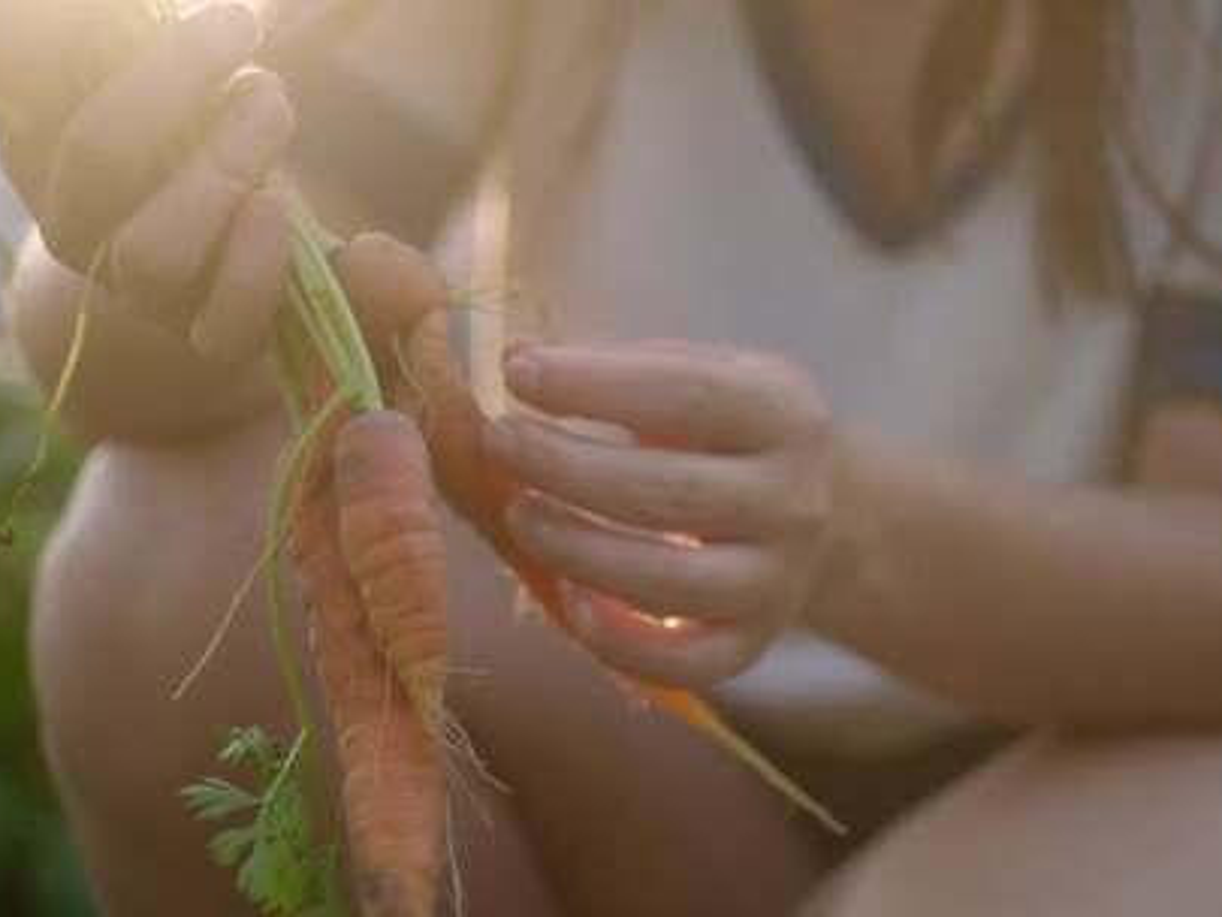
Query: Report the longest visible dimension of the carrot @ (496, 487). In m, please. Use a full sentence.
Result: Along its longest axis, the carrot @ (496, 487) measures 0.170m.
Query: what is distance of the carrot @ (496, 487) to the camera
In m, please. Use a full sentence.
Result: The camera depth at the carrot @ (496, 487) is 0.777m.
